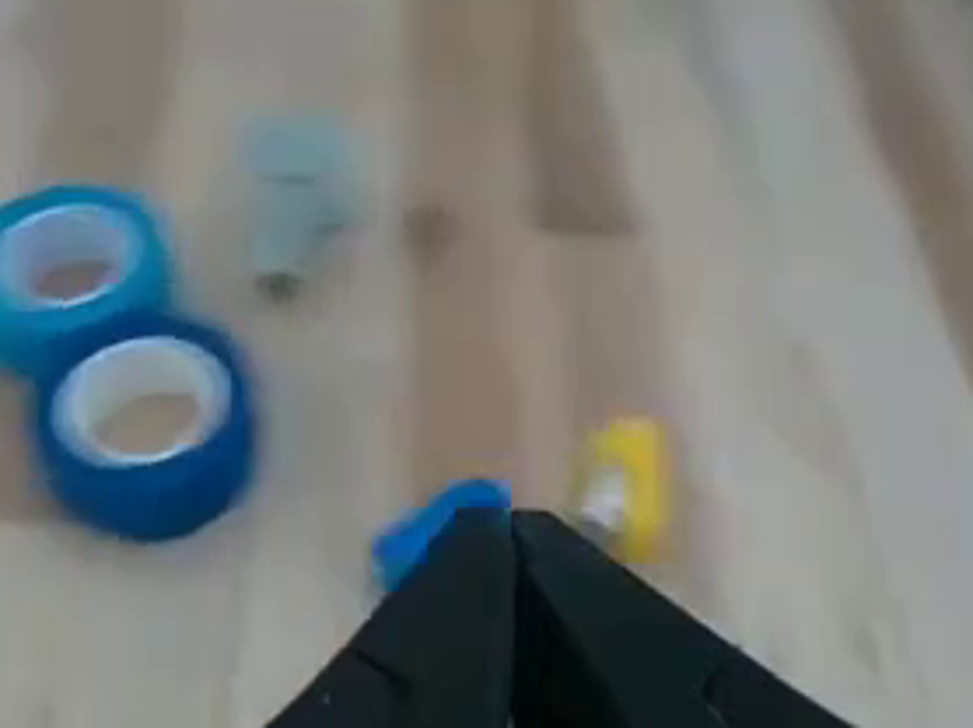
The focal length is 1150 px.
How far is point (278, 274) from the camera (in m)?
0.362
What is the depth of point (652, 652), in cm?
7.5
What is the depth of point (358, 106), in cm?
43.5
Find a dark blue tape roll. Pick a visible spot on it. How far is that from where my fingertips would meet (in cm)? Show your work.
Where the fingertips would meet: pixel (510, 550), depth ≈ 10.9 cm
Dark blue tape roll: pixel (145, 498), depth ≈ 29.8 cm
Forward = object depth - fingertip depth = 29.8 - 10.9 = 18.9 cm
Right of the fingertips ≈ -7.7 cm
Down from the fingertips ≈ 1.9 cm
Straight-line distance = √(forward² + right² + down²) = √(18.9² + (-7.7)² + 1.9²) = 20.5 cm
